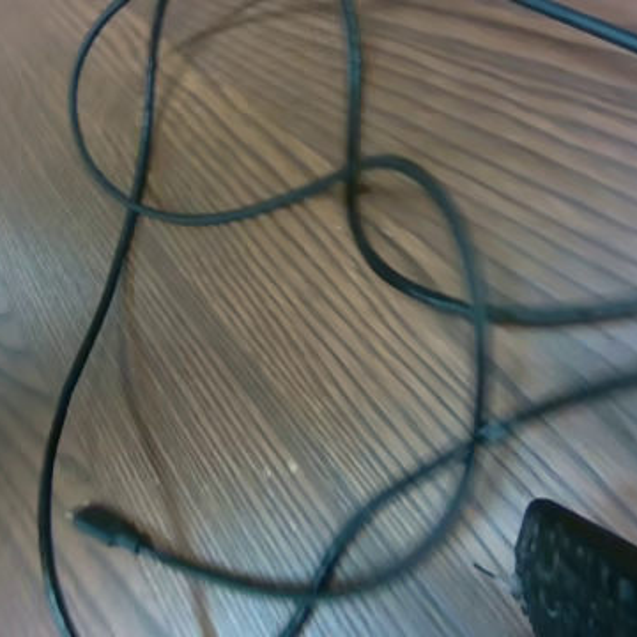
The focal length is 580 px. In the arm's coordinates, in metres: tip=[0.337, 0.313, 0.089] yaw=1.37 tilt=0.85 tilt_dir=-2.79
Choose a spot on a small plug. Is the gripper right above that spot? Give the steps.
Small plug: pixel (96, 521)
Spot straight below the gripper: (409, 501)
Offset right in the image ≈ -0.128 m
Offset up in the image ≈ -0.012 m
Image right, in the arm's axes = (cos(yaw), sin(yaw)) = (cos(1.37), sin(1.37)) = (0.199, 0.980)
Image up, in the arm's axes = (-sin(yaw), cos(yaw)) = (-0.980, 0.199)
Move = offset right · image right + offset up · image up = -0.128 · (0.199, 0.980) + (-0.012) · (-0.980, 0.199) = (-0.014, -0.128) m
New position = tip + move = (0.337, 0.313) + (-0.014, -0.128) = (0.323, 0.185) m
Distance to move = √((-0.014)² + (-0.128)²) = 0.129 m
Lined up (within 0.02 m)? 0.129 ≥ 0.02, so no
